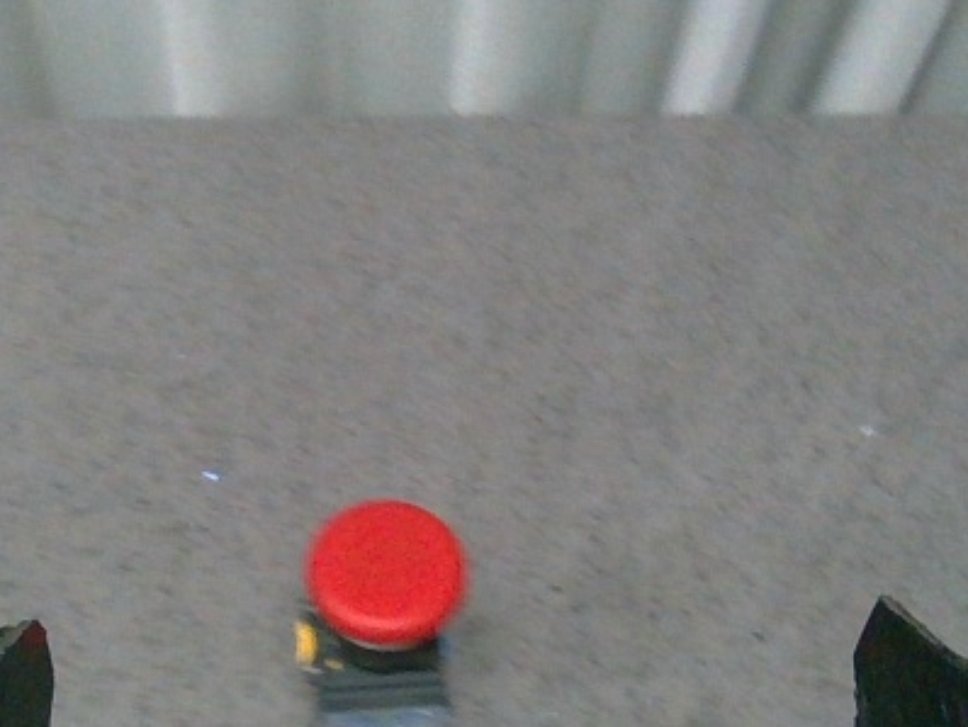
Is the red button at <383, 635> still farther away than 0.18 m along the line the tool tip is pointing? Answer yes or no.

no

Is my end effector aligned on the red button at <383, 635> inside 0.041 m? Answer yes or no.

no

